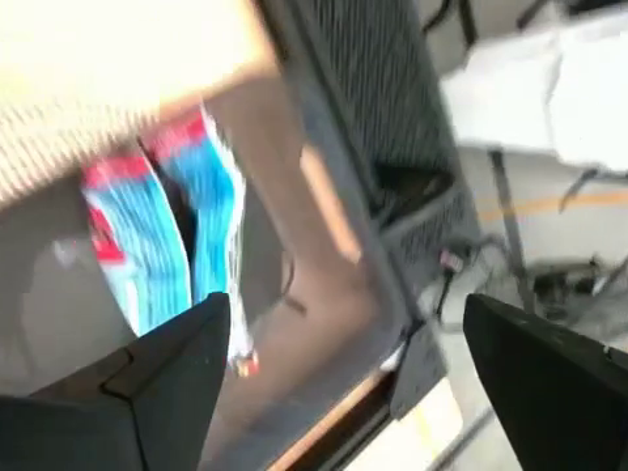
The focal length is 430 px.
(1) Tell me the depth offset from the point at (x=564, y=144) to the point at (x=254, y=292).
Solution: -84.5 centimetres
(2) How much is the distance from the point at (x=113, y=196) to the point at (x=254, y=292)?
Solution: 10.6 centimetres
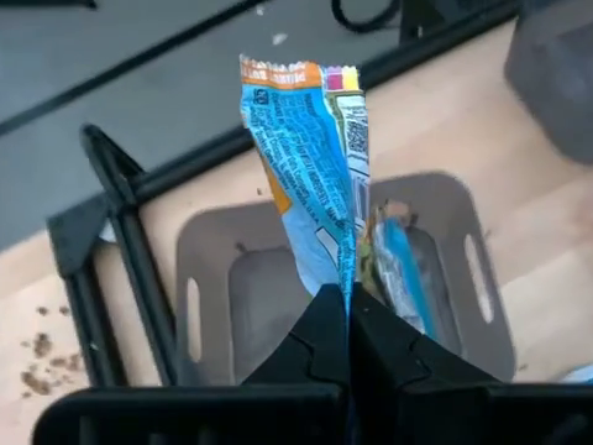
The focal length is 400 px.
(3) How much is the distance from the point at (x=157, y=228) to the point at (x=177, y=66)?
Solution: 135.4 centimetres
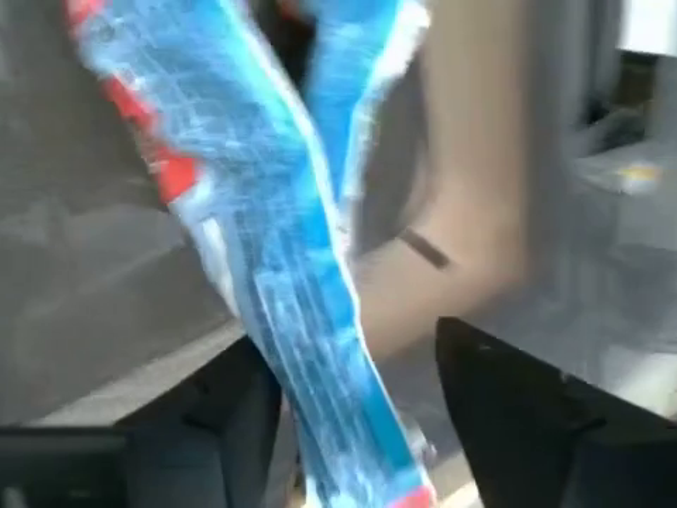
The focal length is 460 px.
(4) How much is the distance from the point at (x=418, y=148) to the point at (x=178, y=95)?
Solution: 9.6 centimetres
